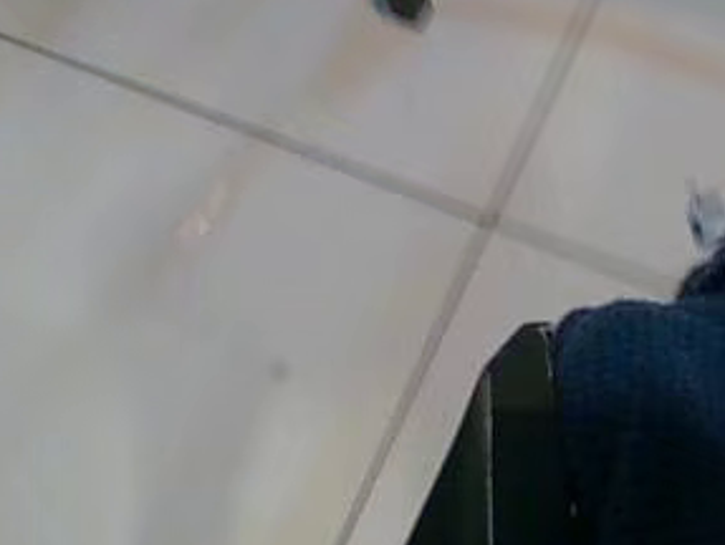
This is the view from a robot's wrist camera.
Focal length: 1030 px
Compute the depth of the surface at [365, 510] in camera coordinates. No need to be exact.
73 cm

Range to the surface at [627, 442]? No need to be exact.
7 cm

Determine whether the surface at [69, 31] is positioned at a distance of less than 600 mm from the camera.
No

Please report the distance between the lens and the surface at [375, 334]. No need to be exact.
76 cm

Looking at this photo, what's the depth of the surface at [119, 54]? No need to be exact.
89 cm

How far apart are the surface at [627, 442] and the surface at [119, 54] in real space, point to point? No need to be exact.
87 cm

